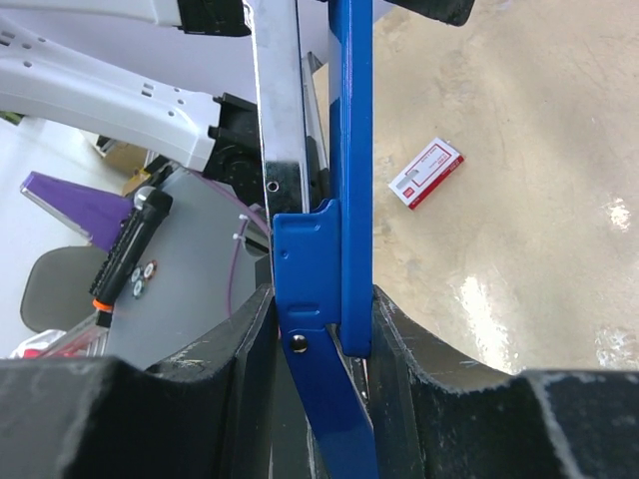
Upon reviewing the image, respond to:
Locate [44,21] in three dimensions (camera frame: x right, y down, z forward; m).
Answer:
(-0.391, -0.310, 0.536)

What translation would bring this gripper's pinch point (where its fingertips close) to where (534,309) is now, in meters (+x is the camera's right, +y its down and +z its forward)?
(0.151, 0.028, 0.132)

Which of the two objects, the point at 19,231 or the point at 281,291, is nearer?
the point at 281,291

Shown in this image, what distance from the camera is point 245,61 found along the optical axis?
63.9 centimetres

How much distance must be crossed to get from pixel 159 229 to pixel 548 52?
661 mm

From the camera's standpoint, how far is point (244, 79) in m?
0.66

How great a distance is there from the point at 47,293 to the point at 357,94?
4.547 ft

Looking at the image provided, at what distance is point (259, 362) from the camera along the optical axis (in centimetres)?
9.3

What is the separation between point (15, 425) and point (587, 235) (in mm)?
326

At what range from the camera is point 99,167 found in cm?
246.7

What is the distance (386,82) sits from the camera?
19.42 inches

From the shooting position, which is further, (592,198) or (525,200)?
(525,200)

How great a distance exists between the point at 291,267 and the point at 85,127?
0.32m

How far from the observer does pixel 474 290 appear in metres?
0.32

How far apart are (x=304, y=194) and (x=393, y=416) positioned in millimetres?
71

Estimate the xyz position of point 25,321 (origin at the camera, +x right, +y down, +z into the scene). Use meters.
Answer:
(-0.876, 0.221, 1.126)

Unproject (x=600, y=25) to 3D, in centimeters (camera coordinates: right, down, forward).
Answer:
(23.7, -19.1, 33.7)

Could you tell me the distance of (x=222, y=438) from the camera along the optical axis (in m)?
0.06

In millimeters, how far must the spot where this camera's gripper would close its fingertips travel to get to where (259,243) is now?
376

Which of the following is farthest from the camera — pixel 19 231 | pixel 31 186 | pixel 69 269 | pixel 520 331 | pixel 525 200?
pixel 19 231

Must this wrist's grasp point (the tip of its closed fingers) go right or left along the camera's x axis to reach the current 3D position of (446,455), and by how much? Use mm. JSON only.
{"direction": "right", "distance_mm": 19}

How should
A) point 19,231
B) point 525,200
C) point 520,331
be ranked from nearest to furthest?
point 520,331 < point 525,200 < point 19,231

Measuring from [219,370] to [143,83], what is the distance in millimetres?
363

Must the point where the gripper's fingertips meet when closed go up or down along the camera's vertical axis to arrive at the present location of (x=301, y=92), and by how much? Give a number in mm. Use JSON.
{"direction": "up", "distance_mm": 67}

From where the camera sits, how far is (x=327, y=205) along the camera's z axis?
12.2 cm

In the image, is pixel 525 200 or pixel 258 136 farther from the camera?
pixel 258 136

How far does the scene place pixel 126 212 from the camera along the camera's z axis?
2.622ft
